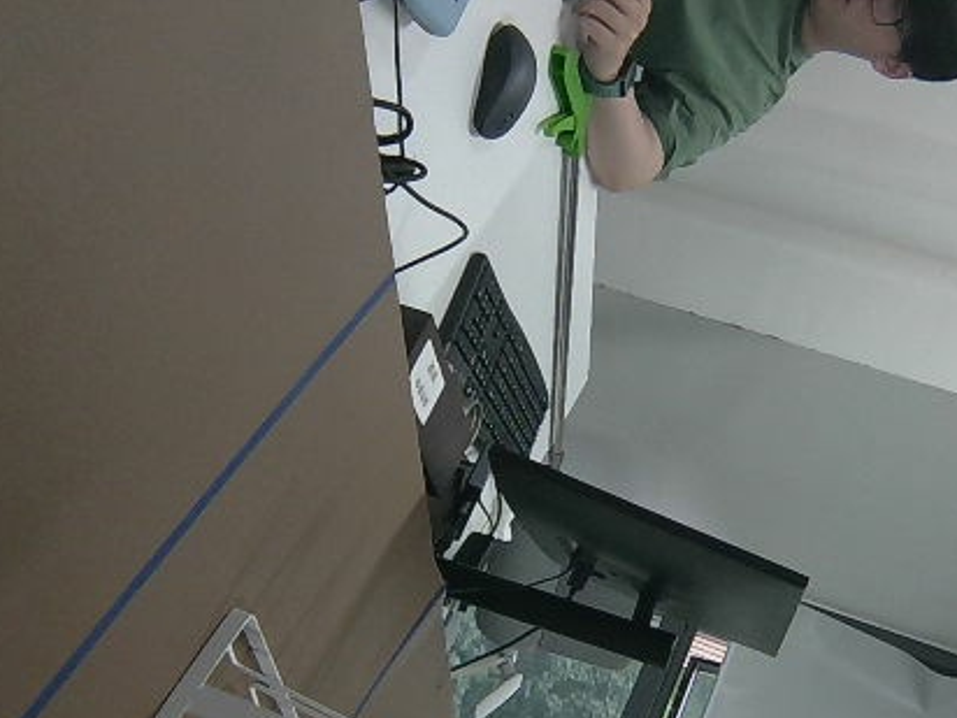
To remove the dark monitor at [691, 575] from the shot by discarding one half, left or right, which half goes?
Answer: Right.
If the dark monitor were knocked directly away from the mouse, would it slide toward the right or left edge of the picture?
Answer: Right.
